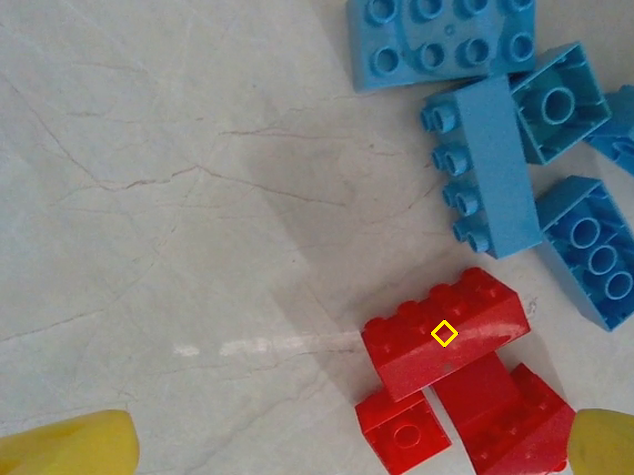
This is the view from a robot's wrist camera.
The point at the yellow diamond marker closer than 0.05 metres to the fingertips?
no
